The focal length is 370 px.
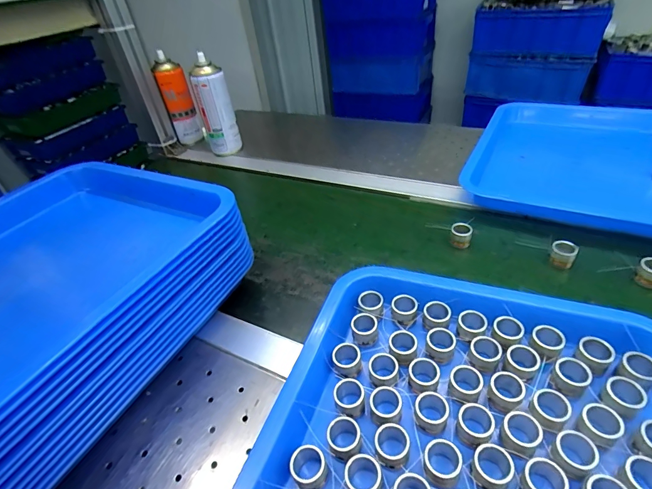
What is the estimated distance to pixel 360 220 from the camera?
1.703 ft

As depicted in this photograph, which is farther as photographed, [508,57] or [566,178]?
[508,57]

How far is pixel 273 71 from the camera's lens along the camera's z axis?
1.905m

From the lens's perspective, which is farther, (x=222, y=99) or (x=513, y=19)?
(x=513, y=19)

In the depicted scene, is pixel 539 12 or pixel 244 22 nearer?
pixel 539 12

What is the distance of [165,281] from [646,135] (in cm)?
75.9

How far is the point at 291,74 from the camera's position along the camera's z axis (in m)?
1.902

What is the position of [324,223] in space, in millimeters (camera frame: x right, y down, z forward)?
(-2, -30, 522)

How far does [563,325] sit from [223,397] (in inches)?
12.16

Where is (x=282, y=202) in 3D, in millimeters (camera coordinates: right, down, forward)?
(-70, -67, 587)

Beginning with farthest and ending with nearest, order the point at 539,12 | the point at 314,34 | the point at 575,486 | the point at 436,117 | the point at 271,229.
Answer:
1. the point at 436,117
2. the point at 314,34
3. the point at 539,12
4. the point at 271,229
5. the point at 575,486

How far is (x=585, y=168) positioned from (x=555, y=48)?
107.5 cm

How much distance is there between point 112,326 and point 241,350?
0.126m

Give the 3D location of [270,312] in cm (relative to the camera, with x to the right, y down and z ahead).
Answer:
(-6.2, 7.6, 41.0)

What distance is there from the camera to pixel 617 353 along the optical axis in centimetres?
29.6

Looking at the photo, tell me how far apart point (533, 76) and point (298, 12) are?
108.0 centimetres

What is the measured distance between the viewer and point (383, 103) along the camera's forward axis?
1818 millimetres

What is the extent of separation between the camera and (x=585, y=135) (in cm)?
63.4

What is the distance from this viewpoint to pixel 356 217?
52.6 centimetres

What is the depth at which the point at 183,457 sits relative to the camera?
0.296 m

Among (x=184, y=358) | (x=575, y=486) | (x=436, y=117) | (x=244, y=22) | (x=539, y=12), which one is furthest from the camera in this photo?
(x=436, y=117)

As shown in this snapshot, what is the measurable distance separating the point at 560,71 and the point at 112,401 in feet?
5.543

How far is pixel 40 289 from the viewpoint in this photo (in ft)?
1.578
